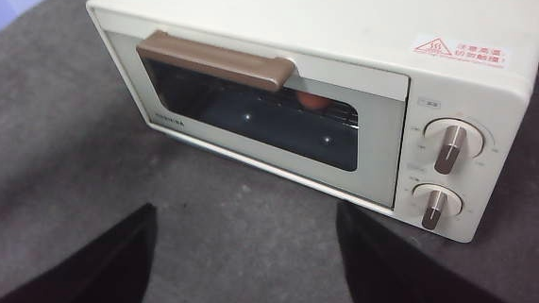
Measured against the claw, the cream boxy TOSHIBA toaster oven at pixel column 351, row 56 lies right.
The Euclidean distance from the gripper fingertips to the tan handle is 20.3 centimetres.
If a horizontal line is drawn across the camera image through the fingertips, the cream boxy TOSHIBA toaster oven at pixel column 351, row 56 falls above it.
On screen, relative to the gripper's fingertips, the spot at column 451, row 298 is lower.
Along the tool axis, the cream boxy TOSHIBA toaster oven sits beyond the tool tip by 17.4 centimetres.
